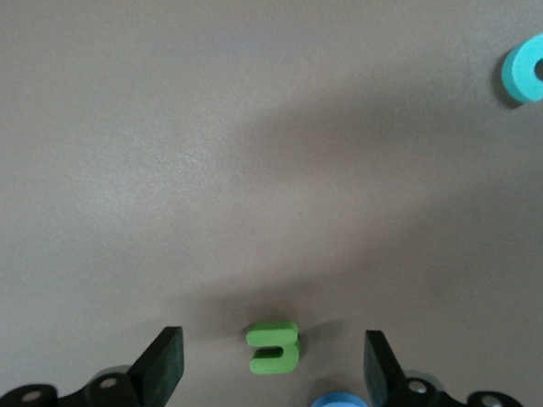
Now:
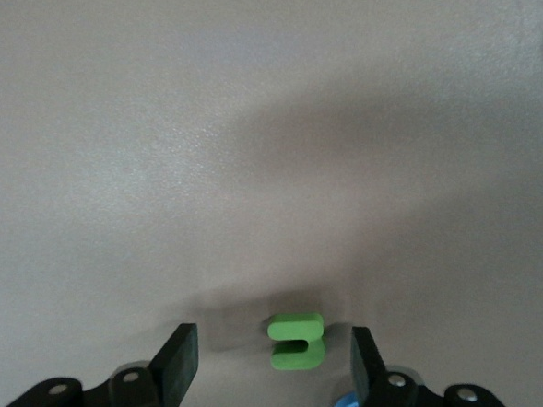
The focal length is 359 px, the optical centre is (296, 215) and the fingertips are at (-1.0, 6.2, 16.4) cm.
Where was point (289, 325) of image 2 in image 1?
[265, 333]
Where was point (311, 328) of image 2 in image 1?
[286, 335]
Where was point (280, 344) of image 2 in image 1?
[258, 350]
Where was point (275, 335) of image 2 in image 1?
[252, 342]
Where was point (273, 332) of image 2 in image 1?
[251, 340]
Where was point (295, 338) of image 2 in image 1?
[271, 345]
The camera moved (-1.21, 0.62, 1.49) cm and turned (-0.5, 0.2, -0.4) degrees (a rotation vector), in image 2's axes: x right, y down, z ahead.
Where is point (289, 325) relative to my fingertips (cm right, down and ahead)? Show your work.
In image 1: (265, 333)
Lens distortion: small
With the camera's turn undone = (265, 333) rotated by (0.5, -0.2, 0.4) degrees = (263, 329)
Disparity in x = 263 - 289 = -26 px
Pixels from centre = 263 - 296 = -33 px
Depth = (focal length * move right - pixels from centre * move ahead) / disparity = (359 * (-1.21) - (-33) * 1.49) / (-26) = (-434.39 - (-49.17)) / (-26) = -385.22 / (-26) = 14.8 cm
Right of the camera = (x - centre x) * depth / focal length = (289 - 296) * 14.8 / 359 = -0.3 cm
Down from the camera = (y - centre y) * depth / focal length = (325 - 215) * 14.8 / 359 = 4.5 cm
Offset = (right, down, depth) - fingertips = (-0.3, 4.5, 14.8) - (-1.0, 6.2, 16.4) = (0.7, -1.7, -1.6) cm
Between the fingers? maybe
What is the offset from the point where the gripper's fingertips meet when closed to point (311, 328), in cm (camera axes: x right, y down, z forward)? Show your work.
In image 1: (286, 335)
Lens distortion: small
With the camera's turn undone = (286, 335) rotated by (0.5, -0.2, 0.4) degrees = (284, 331)
Disparity in x = 284 - 311 = -27 px
Pixels from centre = 284 - 296 = -12 px
Depth = (focal length * move right - pixels from centre * move ahead) / disparity = (359 * (-1.21) - (-12) * 1.49) / (-27) = (-434.39 - (-17.88)) / (-27) = -416.51 / (-27) = 15.4 cm
Right of the camera = (x - centre x) * depth / focal length = (311 - 296) * 15.4 / 359 = 0.6 cm
Down from the camera = (y - centre y) * depth / focal length = (328 - 215) * 15.4 / 359 = 4.8 cm
Offset = (right, down, depth) - fingertips = (0.6, 4.8, 15.4) - (-1.0, 6.2, 16.4) = (1.6, -1.4, -1.0) cm
Between the fingers? maybe
